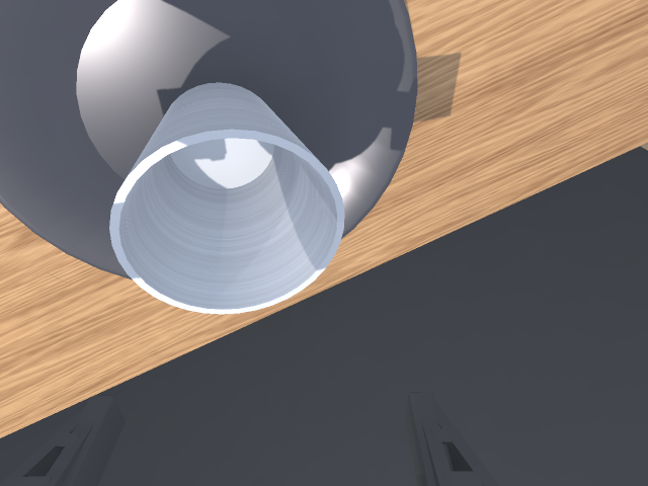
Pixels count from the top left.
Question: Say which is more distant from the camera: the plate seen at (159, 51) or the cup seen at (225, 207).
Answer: the cup

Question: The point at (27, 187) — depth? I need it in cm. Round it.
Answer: 20 centimetres

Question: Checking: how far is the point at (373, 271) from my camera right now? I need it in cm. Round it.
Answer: 78 centimetres

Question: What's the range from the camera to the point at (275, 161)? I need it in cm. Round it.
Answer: 23 centimetres

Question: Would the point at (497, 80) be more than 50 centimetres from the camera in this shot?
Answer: no

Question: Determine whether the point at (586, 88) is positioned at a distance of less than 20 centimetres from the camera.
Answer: no

